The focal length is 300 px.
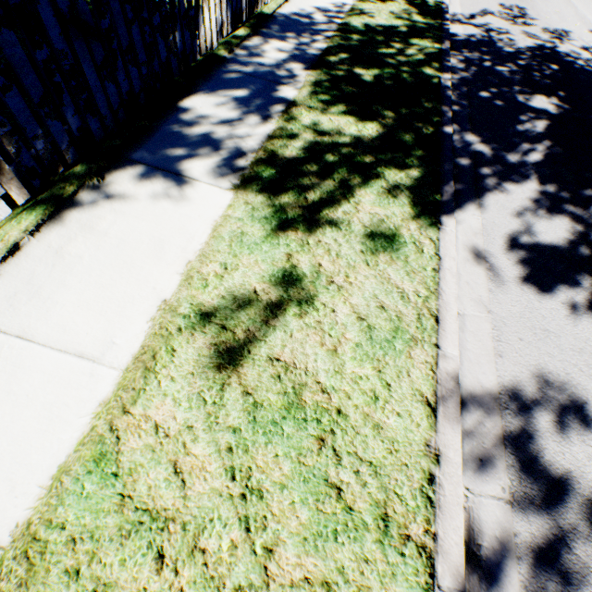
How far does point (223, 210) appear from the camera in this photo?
8.50ft

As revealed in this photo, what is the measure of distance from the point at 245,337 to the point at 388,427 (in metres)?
1.07

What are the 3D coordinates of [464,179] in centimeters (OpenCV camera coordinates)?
(203, -139, 356)

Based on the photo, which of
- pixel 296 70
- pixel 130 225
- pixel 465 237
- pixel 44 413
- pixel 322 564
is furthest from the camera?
pixel 296 70

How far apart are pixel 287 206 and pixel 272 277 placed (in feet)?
2.67

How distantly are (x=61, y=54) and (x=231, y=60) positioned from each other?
2461mm

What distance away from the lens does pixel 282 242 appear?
8.13 ft

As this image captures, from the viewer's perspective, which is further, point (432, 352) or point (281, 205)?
point (281, 205)

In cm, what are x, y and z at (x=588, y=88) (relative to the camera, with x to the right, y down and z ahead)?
(571, -405, 578)

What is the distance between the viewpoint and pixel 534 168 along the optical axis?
3.90 meters

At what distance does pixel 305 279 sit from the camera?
2312 millimetres

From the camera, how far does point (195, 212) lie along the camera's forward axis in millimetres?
2535

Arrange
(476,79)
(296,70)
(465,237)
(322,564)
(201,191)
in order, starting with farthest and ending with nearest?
(476,79) → (296,70) → (465,237) → (201,191) → (322,564)

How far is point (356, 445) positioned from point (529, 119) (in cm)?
576

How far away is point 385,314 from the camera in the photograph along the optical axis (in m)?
2.24

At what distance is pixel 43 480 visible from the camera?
4.80 feet

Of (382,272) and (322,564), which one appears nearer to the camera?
(322,564)

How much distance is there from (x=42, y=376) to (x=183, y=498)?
107 centimetres

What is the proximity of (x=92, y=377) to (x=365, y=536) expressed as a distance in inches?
68.4

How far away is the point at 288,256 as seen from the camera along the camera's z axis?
2410 mm

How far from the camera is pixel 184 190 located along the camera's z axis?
266 centimetres

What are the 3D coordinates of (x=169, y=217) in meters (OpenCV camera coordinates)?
(-1.05, -0.65, 2.46)

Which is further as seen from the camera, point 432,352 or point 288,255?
point 288,255
